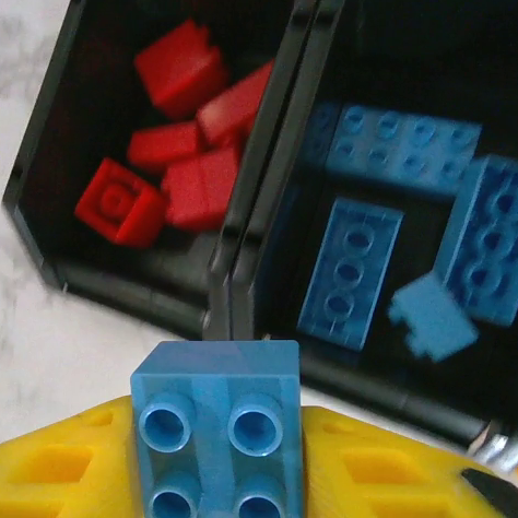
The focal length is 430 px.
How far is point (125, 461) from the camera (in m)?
0.068
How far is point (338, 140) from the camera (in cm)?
21.1
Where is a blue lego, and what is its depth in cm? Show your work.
Location: (218, 425)
Endpoints: (136, 429), (301, 429)
Span in the image = 301 − 136 = 165 px
Physical span ≈ 3.0 cm
Depth = focal length × physical span ÷ span in the image = 430 × 3.0 ÷ 165 = 7.8 cm
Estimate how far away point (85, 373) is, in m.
0.269
